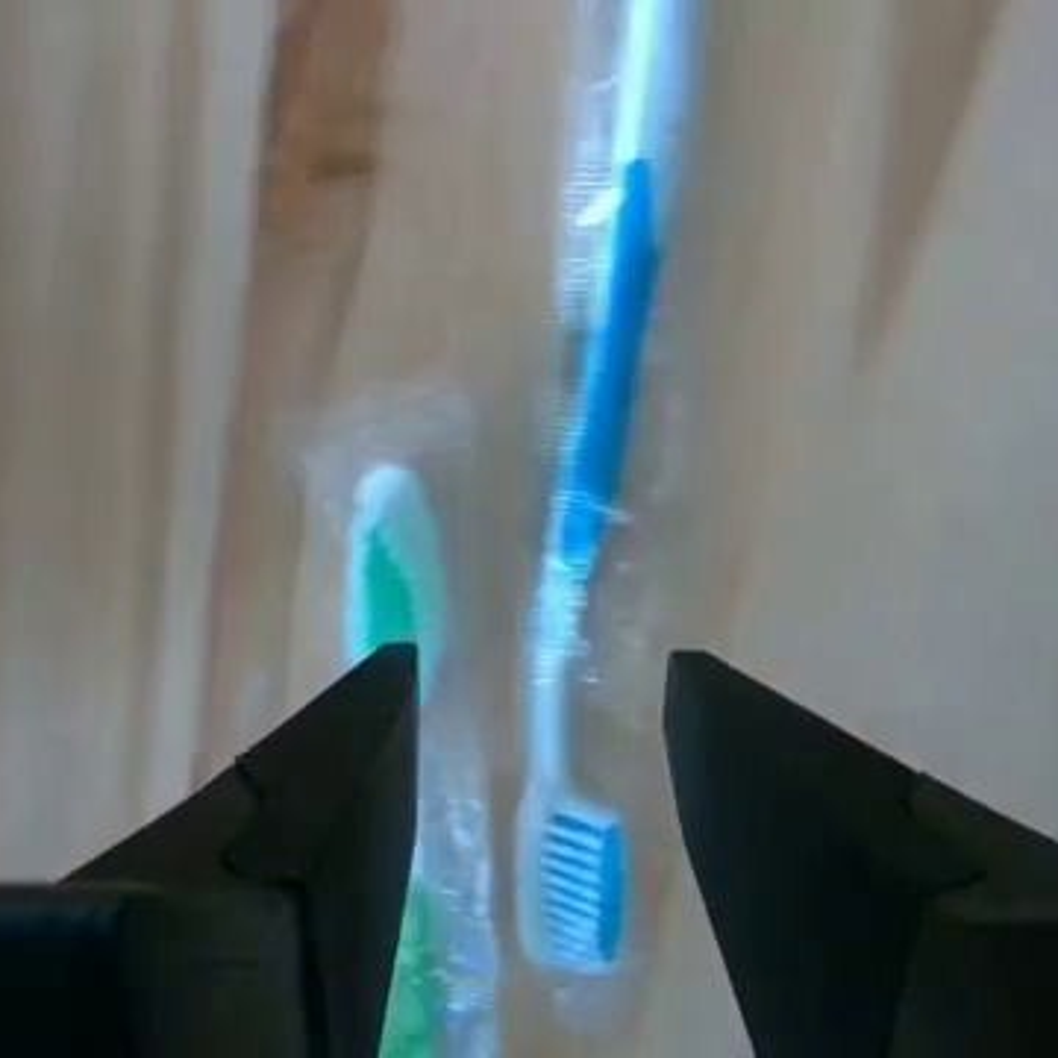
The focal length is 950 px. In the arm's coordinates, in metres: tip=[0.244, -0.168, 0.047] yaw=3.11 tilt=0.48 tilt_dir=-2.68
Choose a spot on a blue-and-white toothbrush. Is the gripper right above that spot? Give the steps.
Blue-and-white toothbrush: at (574, 850)
Going straight down, the gripper lands at: (406, 628)
Gap right in the image ≈ 0.032 m
Gap up in the image ≈ -0.045 m
Image right, in the arm's axes = (cos(yaw), sin(yaw)) = (cos(3.11), sin(3.11)) = (-1.000, 0.032)
Image up, in the arm's axes = (-sin(yaw), cos(yaw)) = (-0.032, -1.000)
Move = gap right × image right + gap up × image up = 0.032 × (-1.000, 0.032) + (-0.045) × (-0.032, -1.000) = (-0.031, 0.046) m
Goal = tip + move = (0.244, -0.168) + (-0.031, 0.046) = (0.213, -0.122) m
Distance to move = √((-0.031)² + 0.046²) = 0.055 m
Lined up (within 0.02 m)? 0.055 ≥ 0.02, so no
